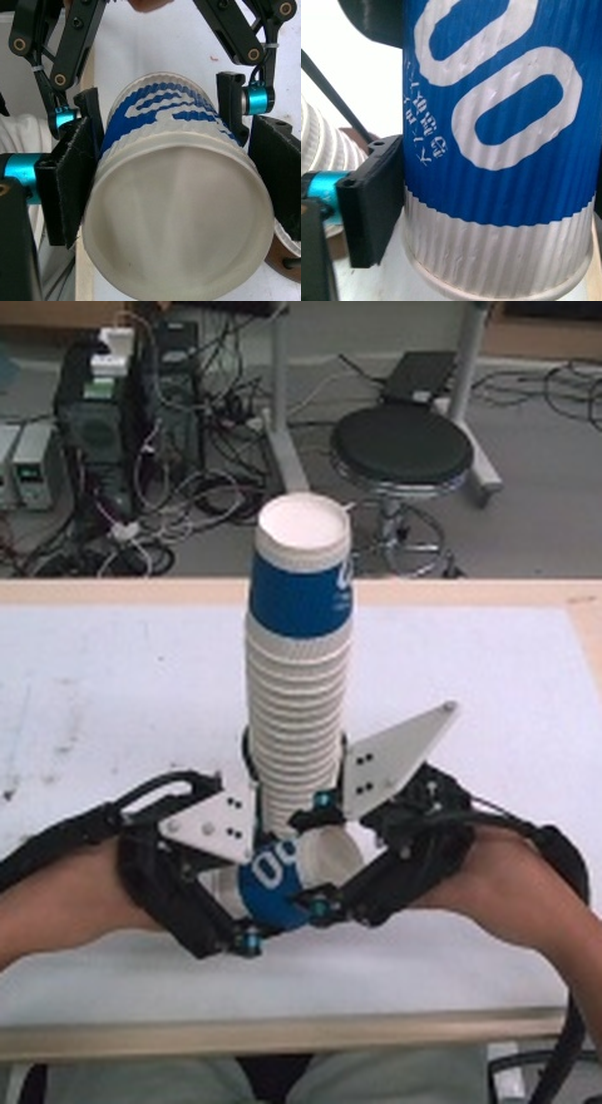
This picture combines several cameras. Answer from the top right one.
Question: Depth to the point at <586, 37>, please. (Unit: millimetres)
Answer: 59

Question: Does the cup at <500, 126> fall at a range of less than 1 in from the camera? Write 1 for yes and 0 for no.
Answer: 0

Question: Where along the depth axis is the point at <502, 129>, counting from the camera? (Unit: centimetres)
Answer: 6.4

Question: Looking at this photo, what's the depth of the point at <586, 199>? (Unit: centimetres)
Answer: 7.5

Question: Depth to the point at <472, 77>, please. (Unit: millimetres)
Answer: 63

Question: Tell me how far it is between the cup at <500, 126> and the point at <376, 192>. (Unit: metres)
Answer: 0.039

